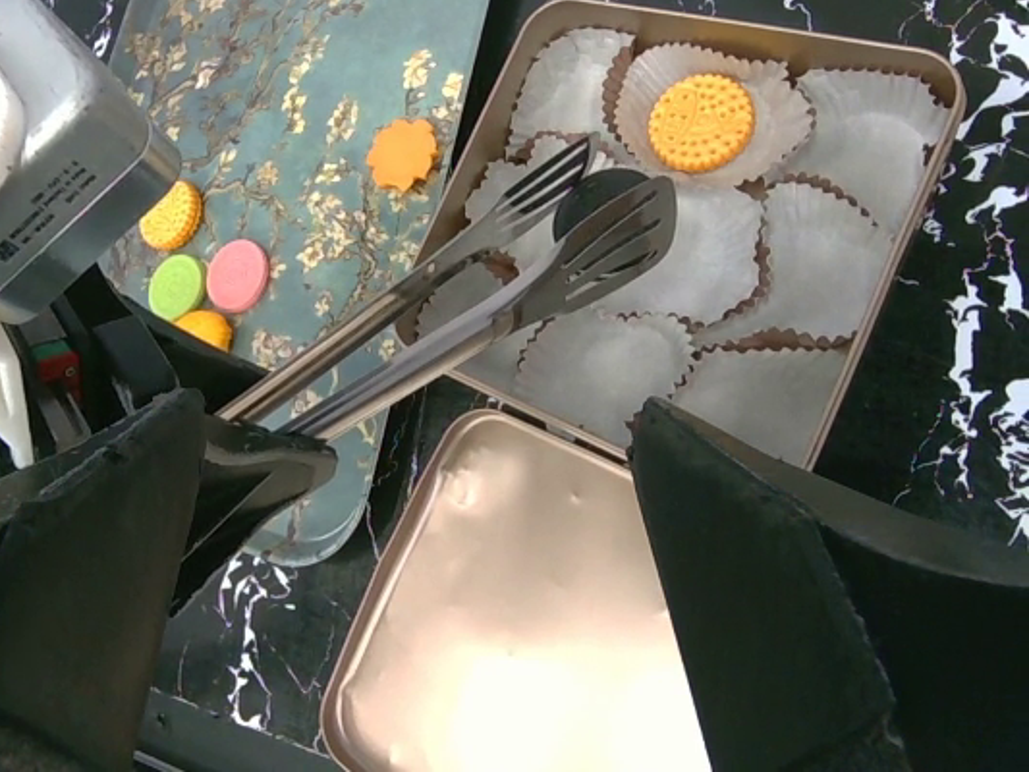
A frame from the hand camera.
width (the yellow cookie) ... 0.047 metres
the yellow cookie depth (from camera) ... 0.350 metres
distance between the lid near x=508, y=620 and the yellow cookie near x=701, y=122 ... 0.247 metres
